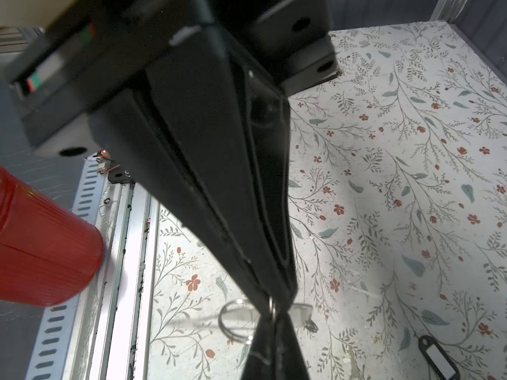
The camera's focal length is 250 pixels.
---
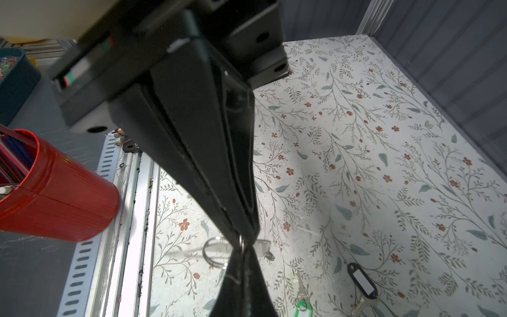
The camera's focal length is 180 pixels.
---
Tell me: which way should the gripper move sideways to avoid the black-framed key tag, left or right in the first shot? left
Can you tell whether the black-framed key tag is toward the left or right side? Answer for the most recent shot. right
